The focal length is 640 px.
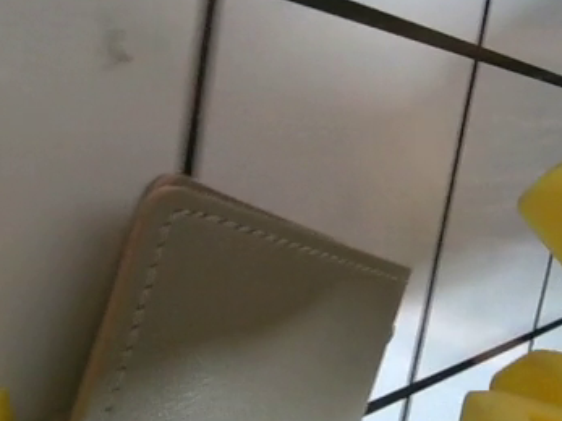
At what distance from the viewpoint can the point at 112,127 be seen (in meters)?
0.096

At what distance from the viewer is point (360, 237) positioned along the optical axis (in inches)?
6.13

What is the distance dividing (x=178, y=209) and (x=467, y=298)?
5.82 inches

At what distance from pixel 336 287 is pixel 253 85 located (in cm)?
4.0

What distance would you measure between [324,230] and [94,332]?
0.196ft

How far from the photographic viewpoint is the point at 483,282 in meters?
0.220

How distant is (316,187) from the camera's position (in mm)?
138

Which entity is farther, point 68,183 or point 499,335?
point 499,335

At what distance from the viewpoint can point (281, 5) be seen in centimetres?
11.7

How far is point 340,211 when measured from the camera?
0.483ft

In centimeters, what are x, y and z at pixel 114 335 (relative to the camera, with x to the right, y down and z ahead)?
(-2.2, 1.7, 8.5)

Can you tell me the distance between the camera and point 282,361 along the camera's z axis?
0.356 ft

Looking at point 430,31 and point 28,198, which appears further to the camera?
point 430,31

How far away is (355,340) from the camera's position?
4.97 inches

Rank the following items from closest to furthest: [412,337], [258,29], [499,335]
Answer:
[258,29] < [412,337] < [499,335]

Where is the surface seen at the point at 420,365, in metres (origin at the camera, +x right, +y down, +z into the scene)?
(0.041, 0.046, 0.198)

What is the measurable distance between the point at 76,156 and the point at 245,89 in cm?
3.6

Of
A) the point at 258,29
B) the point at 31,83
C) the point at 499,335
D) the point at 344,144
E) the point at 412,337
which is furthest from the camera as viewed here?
the point at 499,335

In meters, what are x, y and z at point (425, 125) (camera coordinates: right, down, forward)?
(0.037, -0.022, 0.167)

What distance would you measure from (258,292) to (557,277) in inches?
8.49

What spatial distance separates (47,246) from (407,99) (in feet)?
0.320

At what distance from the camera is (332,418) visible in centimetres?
12.8

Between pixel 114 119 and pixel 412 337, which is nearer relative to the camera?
pixel 114 119
